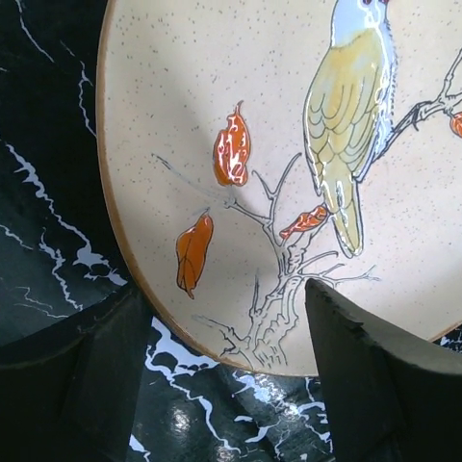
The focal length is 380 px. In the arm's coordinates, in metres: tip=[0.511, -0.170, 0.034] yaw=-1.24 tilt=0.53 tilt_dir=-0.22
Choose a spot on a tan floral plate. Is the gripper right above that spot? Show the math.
Tan floral plate: pixel (346, 143)
Where the gripper would land: (229, 278)
Offset right in the image: about 0.048 m
Offset up in the image: about 0.051 m
Image right, in the arm's axes = (cos(yaw), sin(yaw)) = (cos(-1.24), sin(-1.24)) = (0.325, -0.946)
Image up, in the arm's axes = (-sin(yaw), cos(yaw)) = (0.946, 0.325)
Move = offset right * image right + offset up * image up = 0.048 * (0.325, -0.946) + 0.051 * (0.946, 0.325) = (0.064, -0.029) m
New position = tip + move = (0.511, -0.170) + (0.064, -0.029) = (0.575, -0.199) m
Distance to move = sqrt(0.064^2 + (-0.029)^2) = 0.070 m
Lined up (within 0.02 m)? 0.070 >= 0.02, so no
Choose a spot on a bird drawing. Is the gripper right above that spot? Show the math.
Bird drawing: pixel (347, 106)
Where the gripper would land: (229, 278)
Offset right in the image: about 0.047 m
Offset up in the image: about 0.065 m
Image right, in the arm's axes = (cos(yaw), sin(yaw)) = (cos(-1.24), sin(-1.24)) = (0.325, -0.946)
Image up, in the arm's axes = (-sin(yaw), cos(yaw)) = (0.946, 0.325)
Move = offset right * image right + offset up * image up = 0.047 * (0.325, -0.946) + 0.065 * (0.946, 0.325) = (0.077, -0.023) m
New position = tip + move = (0.511, -0.170) + (0.077, -0.023) = (0.588, -0.193) m
Distance to move = sqrt(0.077^2 + (-0.023)^2) = 0.080 m
Lined up (within 0.02 m)? 0.080 >= 0.02, so no
